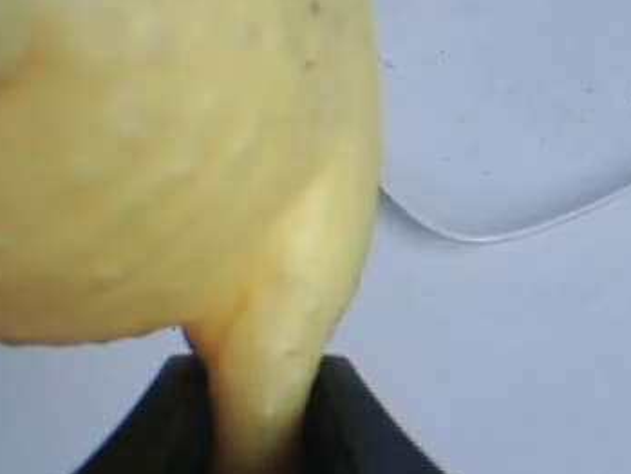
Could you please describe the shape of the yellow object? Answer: It is wide and bulging at one end, narrowing to a neck at the other.
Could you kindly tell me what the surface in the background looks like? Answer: It is a plain, smooth surface in a pale bluish-grey or white colour.
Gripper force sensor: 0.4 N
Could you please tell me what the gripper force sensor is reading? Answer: The gripper force sensor is reading 0.4 N.
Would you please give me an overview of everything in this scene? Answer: A large yellow object fills much of the left side of the view, with its narrow part between two dark gripper fingers at the bottom. To the right, partly hidden behind it, is a pale, shallow item with a thin rim and a few dark specks on it. Everything is seen against a plain, light background.
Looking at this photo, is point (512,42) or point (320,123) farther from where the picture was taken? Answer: Point (512,42)
